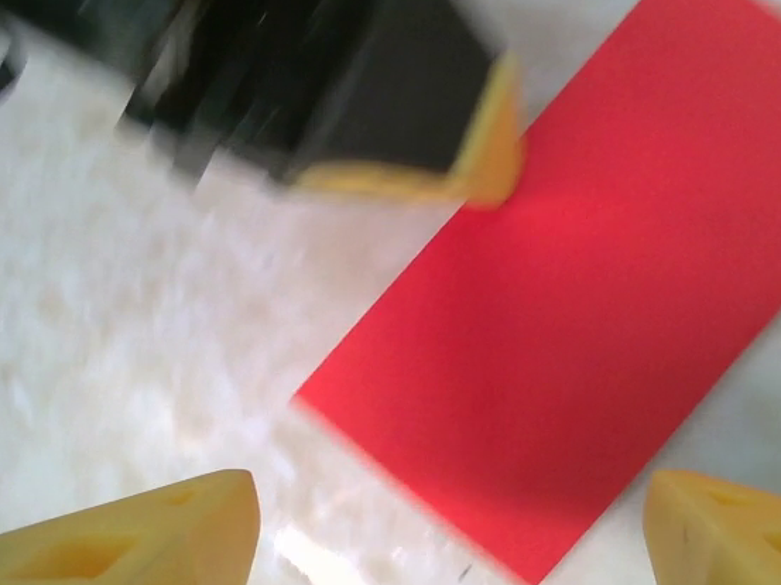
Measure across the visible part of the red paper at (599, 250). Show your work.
Real size: about 8.8 cm
Edges: (522, 183), (729, 365)
Size in pixels = sqrt((729 - 522)^2 + (365 - 183)^2) = 276 px
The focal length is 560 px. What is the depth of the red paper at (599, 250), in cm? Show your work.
Depth = focal length * real size / size in pixels = 560 * 8.8 / 276 = 17.9 cm
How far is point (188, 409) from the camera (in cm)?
23.4
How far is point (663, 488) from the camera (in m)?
0.087
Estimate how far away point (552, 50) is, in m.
0.233
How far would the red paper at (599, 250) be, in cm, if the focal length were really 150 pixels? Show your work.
Depth = focal length * real size / size in pixels = 150 * 8.8 / 276 = 4.8 cm
